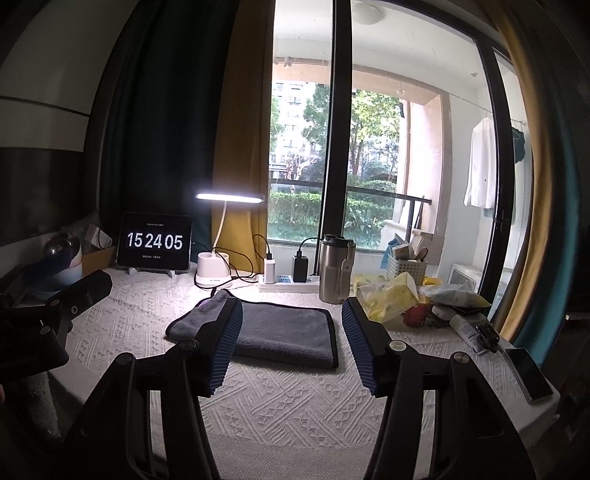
distance to the spot at pixel (411, 237) minus distance to the spot at pixel (323, 421) (centimeters) = 199.8
distance from the spot at pixel (254, 132) to the spot at pixel (294, 299) (centimeters) = 45.6
the spot at pixel (158, 175) depth value (centimeters) = 63.5
